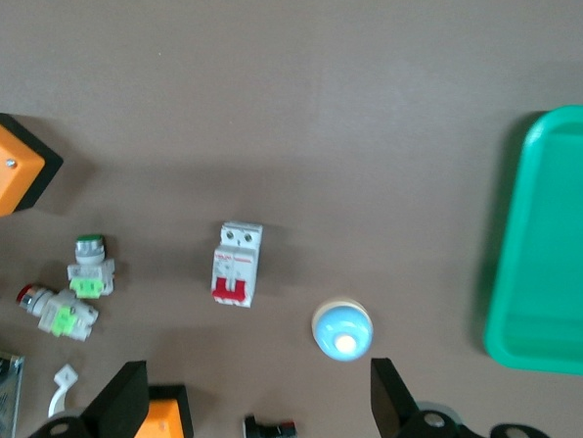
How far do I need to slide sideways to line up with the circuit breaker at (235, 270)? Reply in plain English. Taken left-right from the claw, the circuit breaker at (235, 270) is located 32 mm left.
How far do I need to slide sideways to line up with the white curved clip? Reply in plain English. Taken left-right from the claw, the white curved clip is located 247 mm left.
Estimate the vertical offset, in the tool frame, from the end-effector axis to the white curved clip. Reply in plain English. Seen from the wrist camera, the white curved clip sits off the gripper axis vertically, at 151 mm down.
